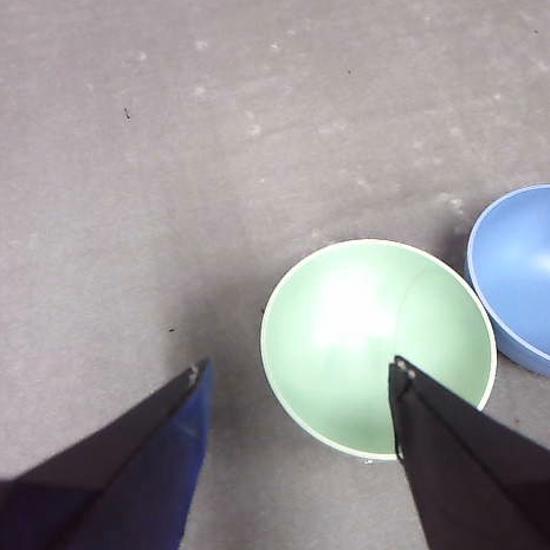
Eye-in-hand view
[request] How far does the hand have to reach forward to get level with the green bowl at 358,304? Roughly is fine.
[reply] approximately 26 centimeters
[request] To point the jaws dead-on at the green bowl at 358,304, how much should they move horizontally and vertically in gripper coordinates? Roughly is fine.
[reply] 4 centimeters right and 10 centimeters down
